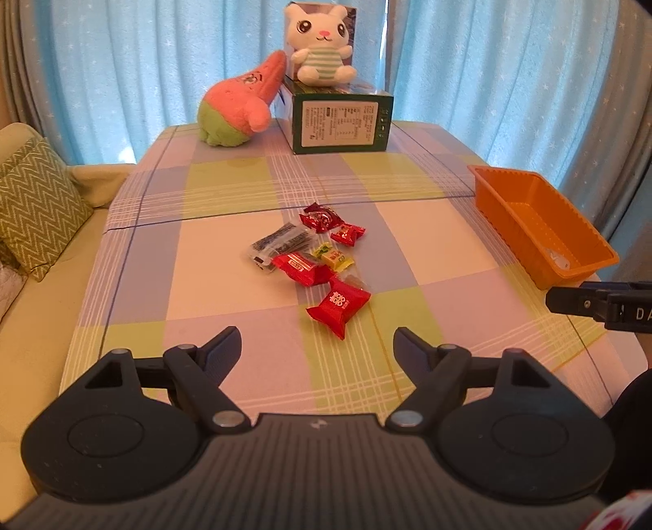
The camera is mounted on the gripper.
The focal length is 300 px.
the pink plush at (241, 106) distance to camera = 53.3 centimeters.
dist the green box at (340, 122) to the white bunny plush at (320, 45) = 16.2 centimeters.
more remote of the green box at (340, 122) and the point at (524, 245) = The green box at (340, 122).
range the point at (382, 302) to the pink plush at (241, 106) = 45.7 centimeters.
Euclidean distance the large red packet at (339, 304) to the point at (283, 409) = 11.4 centimeters.
